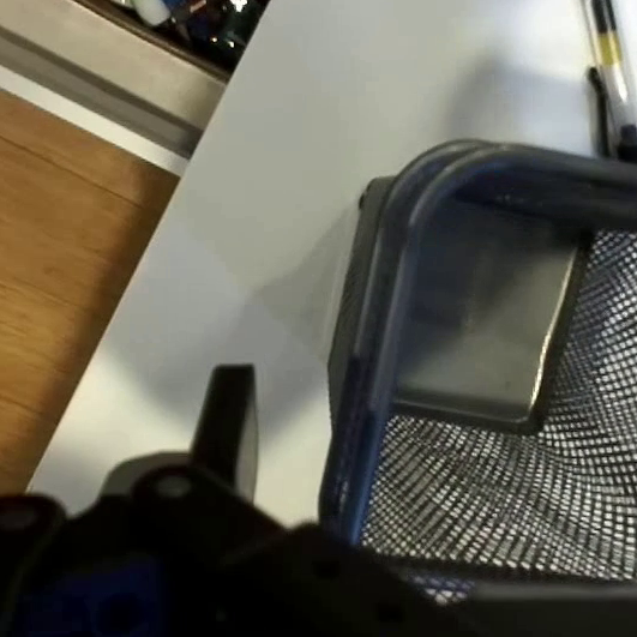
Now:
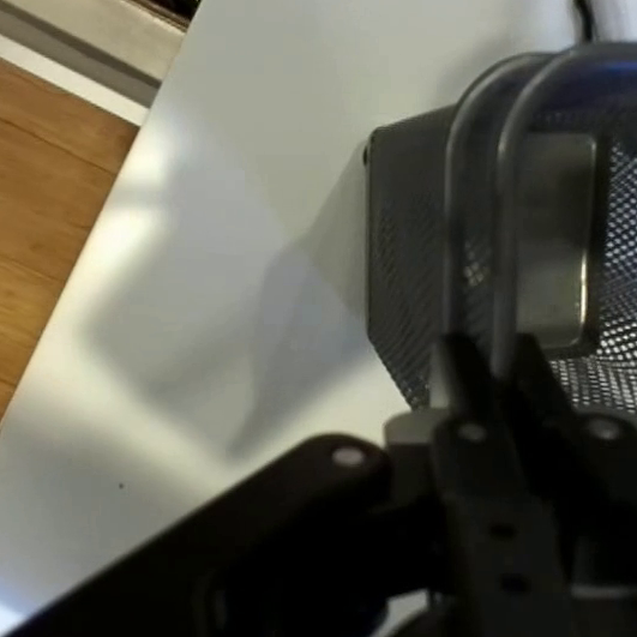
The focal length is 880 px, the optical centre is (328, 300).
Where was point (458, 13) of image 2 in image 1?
[477, 88]
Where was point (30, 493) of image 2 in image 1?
hidden
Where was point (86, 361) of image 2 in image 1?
[115, 419]
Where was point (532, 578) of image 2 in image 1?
on the gripper
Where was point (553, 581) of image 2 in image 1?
on the gripper
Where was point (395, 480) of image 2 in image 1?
on the gripper
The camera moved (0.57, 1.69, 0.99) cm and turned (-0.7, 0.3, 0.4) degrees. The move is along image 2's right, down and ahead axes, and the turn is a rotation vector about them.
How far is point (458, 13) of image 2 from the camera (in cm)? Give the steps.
In image 1: (477, 88)
Lens distortion: small
Corrected for the turn = (477, 88) rotated by (0.7, -0.3, -0.4) degrees = (471, 76)
Disparity in y = 76 - 13 = 63 px
Pixels from centre = 76 - 300 = -224 px
Depth = (focal length * move down - pixels from centre * move ahead) / disparity = (880 * 1.69 - (-224) * 0.99) / 63 = (1487.2 - (-221.76)) / 63 = 1708.96 / 63 = 27.1 cm
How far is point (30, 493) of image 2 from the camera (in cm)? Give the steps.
In image 1: hidden, so can't triangulate
Depth by eye: about 28.9 cm
